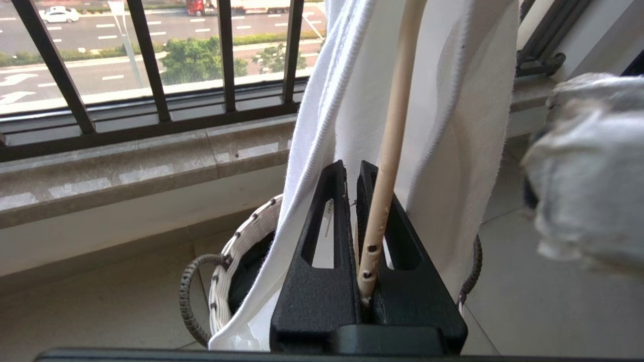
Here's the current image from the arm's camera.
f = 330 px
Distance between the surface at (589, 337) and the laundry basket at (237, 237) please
95.9 centimeters.
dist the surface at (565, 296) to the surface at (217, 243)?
98.2 centimeters.
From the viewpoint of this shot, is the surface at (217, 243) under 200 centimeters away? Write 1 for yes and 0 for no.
1
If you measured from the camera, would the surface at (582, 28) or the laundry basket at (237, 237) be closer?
The laundry basket at (237, 237).
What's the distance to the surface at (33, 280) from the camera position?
70.8 centimeters.
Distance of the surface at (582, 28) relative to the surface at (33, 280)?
165.7 centimeters.
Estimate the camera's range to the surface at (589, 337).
85.1 centimeters.
